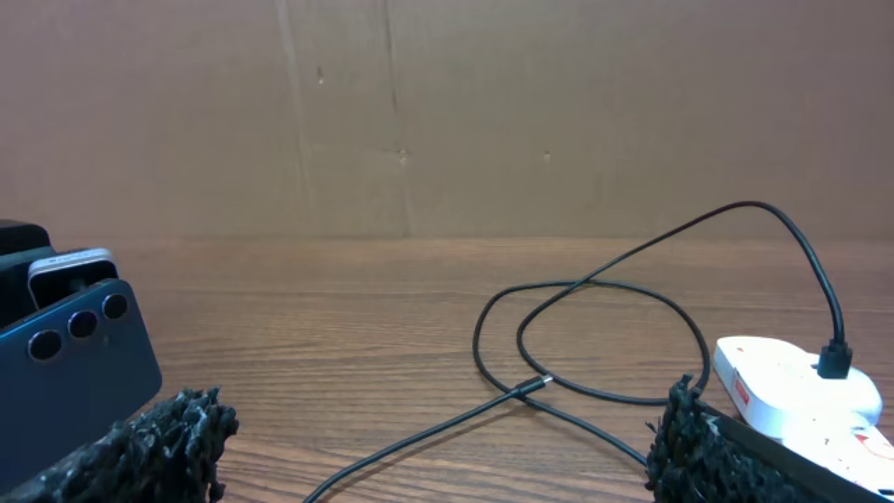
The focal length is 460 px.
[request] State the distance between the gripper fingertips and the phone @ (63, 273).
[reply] 28.1 cm
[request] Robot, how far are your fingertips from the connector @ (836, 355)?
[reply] 28.6 cm
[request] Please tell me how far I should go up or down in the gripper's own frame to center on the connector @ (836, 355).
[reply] 9.4 cm down
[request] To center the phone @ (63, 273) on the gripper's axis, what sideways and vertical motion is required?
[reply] 22.4 cm left, 5.1 cm down
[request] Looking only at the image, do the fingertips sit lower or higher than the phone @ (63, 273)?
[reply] lower
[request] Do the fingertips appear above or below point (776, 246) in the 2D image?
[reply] below
